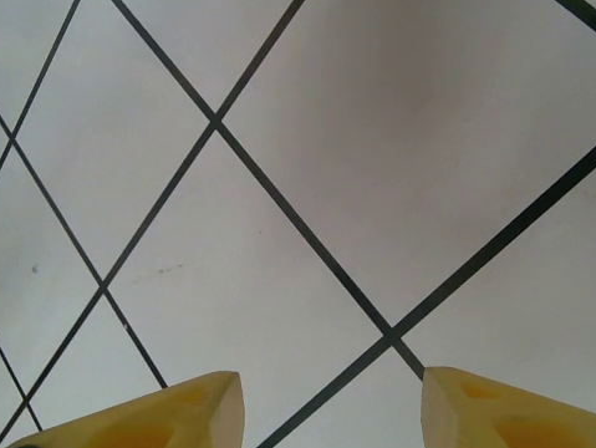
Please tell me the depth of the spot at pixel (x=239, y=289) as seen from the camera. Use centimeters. It's roughly 18.5 centimeters from the lens.
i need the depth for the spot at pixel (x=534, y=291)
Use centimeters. Depth: 12.8 centimeters.
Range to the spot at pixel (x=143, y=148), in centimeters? That's 20.7 centimeters.
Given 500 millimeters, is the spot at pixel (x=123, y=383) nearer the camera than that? yes
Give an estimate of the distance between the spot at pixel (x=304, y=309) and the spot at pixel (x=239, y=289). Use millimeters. Estimated: 29 millimeters.
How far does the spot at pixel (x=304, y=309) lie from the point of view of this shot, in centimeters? It's 16.9 centimeters away.
